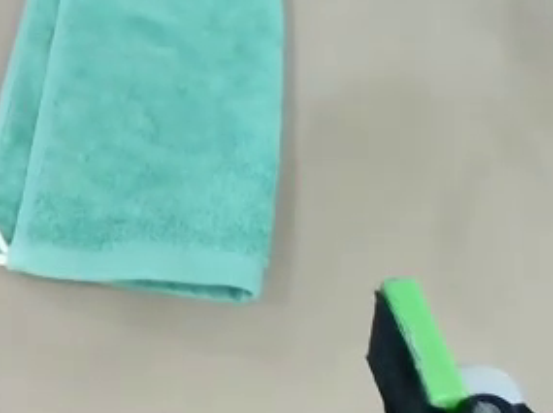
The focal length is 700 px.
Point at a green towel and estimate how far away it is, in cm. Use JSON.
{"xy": [132, 156], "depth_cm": 42.8}
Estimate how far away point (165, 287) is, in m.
0.394
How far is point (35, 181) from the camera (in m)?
0.414
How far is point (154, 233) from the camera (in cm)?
39.0
